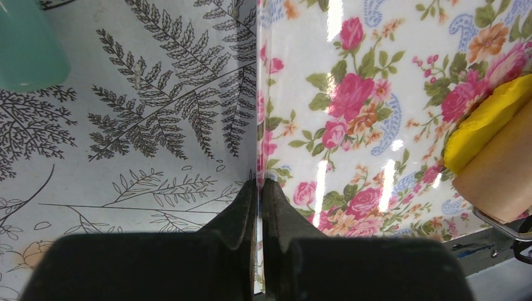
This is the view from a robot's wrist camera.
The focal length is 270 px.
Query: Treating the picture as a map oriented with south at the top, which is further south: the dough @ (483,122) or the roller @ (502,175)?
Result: the dough
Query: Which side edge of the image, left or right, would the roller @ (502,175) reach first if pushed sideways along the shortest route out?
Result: right
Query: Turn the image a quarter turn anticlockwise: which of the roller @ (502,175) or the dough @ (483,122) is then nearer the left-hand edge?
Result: the dough
